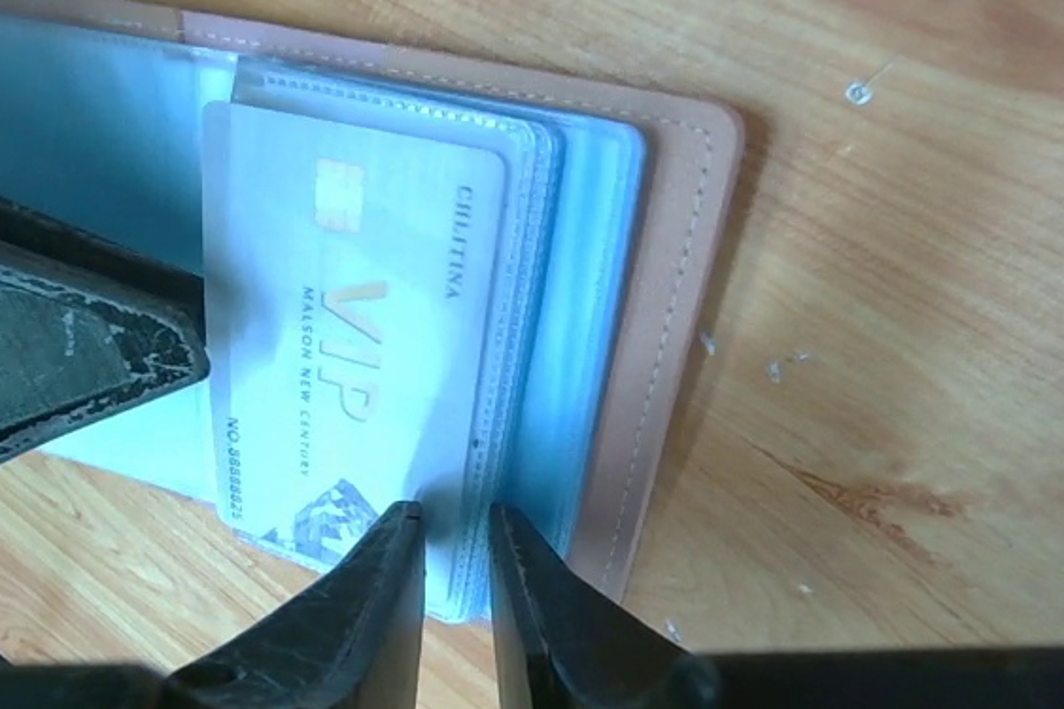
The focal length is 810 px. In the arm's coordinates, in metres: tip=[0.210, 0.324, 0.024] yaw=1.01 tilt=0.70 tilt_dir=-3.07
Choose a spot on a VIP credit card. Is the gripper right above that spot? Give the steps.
VIP credit card: at (352, 212)
Going straight down, the gripper lands at: (431, 524)
Gap right in the image ≈ -0.010 m
Gap up in the image ≈ 0.056 m
Image right, in the arm's axes = (cos(yaw), sin(yaw)) = (cos(1.01), sin(1.01)) = (0.532, 0.847)
Image up, in the arm's axes = (-sin(yaw), cos(yaw)) = (-0.847, 0.532)
Move = gap right · image right + gap up · image up = -0.010 · (0.532, 0.847) + 0.056 · (-0.847, 0.532) = (-0.053, 0.021) m
New position = tip + move = (0.210, 0.324) + (-0.053, 0.021) = (0.157, 0.345) m
Distance to move = √((-0.053)² + 0.021²) = 0.057 m
Lined up (within 0.02 m)? 0.057 ≥ 0.02, so no
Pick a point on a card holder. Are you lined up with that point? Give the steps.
Card holder: at (692, 129)
Going straight down, the gripper lands at: (431, 524)
Gap right in the image ≈ 0.040 m
Gap up in the image ≈ 0.068 m
Image right, in the arm's axes = (cos(yaw), sin(yaw)) = (cos(1.01), sin(1.01)) = (0.532, 0.847)
Image up, in the arm's axes = (-sin(yaw), cos(yaw)) = (-0.847, 0.532)
Move = gap right · image right + gap up · image up = 0.040 · (0.532, 0.847) + 0.068 · (-0.847, 0.532) = (-0.036, 0.070) m
New position = tip + move = (0.210, 0.324) + (-0.036, 0.070) = (0.174, 0.394) m
Distance to move = √((-0.036)² + 0.070²) = 0.079 m
Lined up (within 0.02 m)? 0.079 ≥ 0.02, so no
